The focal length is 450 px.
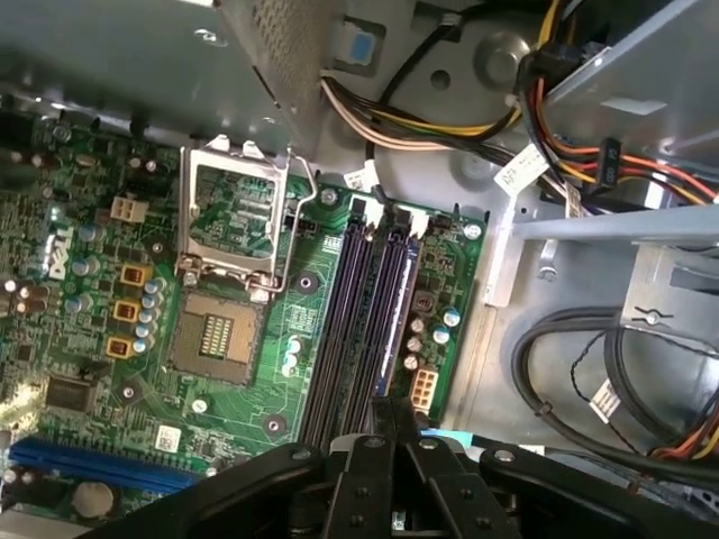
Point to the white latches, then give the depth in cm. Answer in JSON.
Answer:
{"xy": [374, 216], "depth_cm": 20.0}

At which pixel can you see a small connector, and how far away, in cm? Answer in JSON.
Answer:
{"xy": [426, 391], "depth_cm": 21.7}

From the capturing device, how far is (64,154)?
0.214 meters

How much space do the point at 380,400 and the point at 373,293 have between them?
0.073m

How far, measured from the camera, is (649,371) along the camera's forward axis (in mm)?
232

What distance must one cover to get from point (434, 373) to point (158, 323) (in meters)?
0.138

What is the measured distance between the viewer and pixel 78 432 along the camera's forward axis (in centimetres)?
22.6

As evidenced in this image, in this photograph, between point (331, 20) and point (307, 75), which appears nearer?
point (307, 75)

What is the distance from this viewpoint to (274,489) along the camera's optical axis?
9.4 centimetres

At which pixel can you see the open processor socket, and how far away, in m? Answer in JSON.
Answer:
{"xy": [237, 219], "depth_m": 0.217}

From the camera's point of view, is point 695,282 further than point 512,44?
No

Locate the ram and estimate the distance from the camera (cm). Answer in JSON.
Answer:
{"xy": [399, 297], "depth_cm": 19.6}

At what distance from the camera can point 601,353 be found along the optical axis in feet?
0.777

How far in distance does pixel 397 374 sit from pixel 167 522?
147mm

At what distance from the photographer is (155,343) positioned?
0.222 m

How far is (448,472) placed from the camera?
99mm

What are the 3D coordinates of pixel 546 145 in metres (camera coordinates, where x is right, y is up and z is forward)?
(0.077, 0.053, 0.183)

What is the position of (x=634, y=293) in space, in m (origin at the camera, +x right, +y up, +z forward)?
(0.111, -0.008, 0.178)

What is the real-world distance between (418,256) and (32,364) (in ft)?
0.661

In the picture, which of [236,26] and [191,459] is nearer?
[236,26]

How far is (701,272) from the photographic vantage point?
178mm
